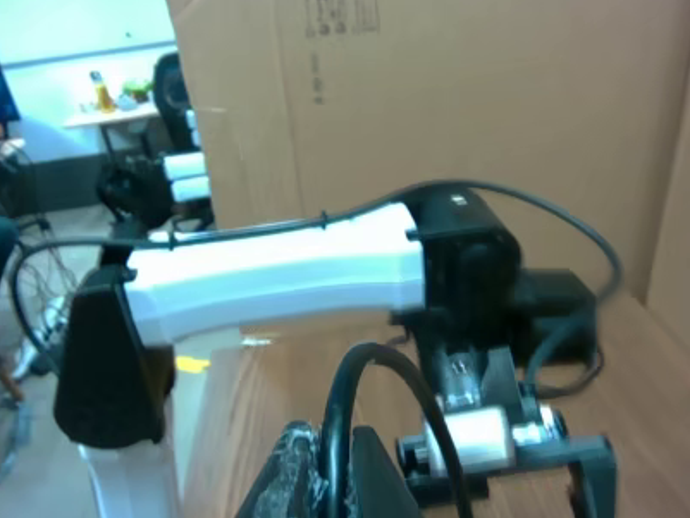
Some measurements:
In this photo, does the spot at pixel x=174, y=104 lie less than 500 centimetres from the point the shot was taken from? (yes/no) Yes
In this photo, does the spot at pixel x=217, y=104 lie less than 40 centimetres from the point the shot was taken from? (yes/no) No
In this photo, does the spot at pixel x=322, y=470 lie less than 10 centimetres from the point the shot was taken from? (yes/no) Yes
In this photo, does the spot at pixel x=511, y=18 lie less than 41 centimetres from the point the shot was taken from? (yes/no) No
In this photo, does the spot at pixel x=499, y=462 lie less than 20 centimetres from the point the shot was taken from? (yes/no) No
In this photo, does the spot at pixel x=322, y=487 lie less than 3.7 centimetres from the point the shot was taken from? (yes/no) No
